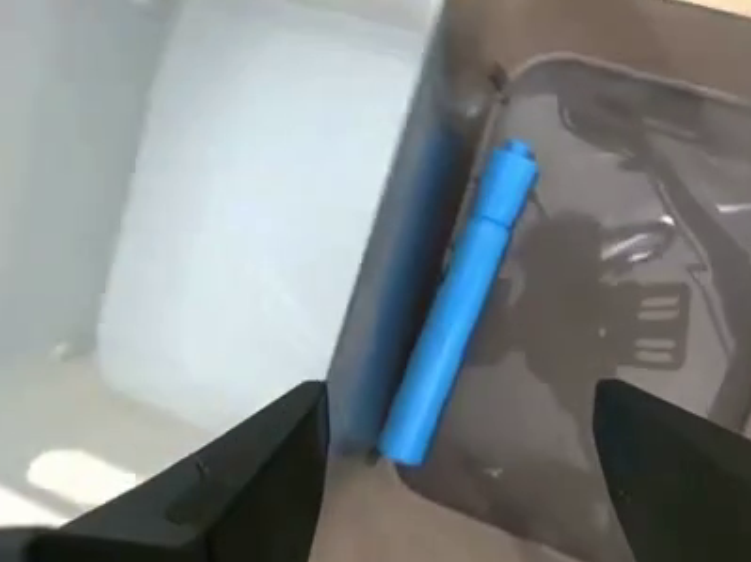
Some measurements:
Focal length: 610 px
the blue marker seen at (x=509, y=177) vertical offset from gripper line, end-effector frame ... 2.6 centimeters up
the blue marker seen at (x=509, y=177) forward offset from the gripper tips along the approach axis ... 11.4 centimeters
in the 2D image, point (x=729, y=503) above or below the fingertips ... below
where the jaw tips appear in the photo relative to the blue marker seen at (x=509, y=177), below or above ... below
